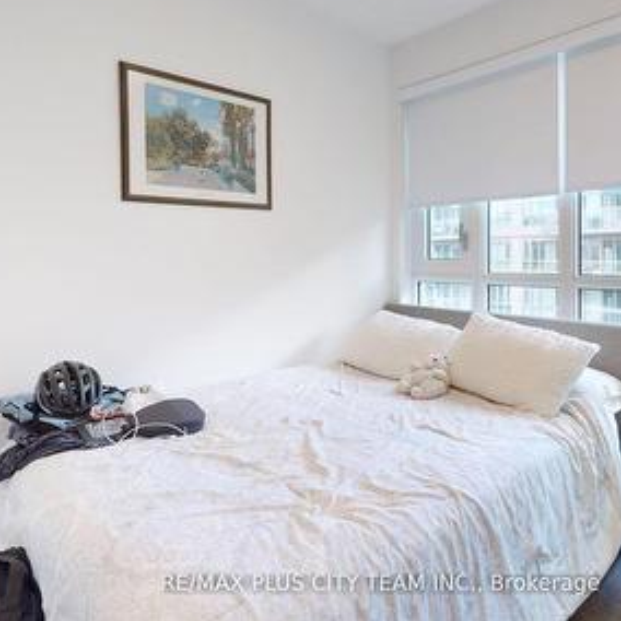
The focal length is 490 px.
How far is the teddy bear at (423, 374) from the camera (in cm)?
227.3
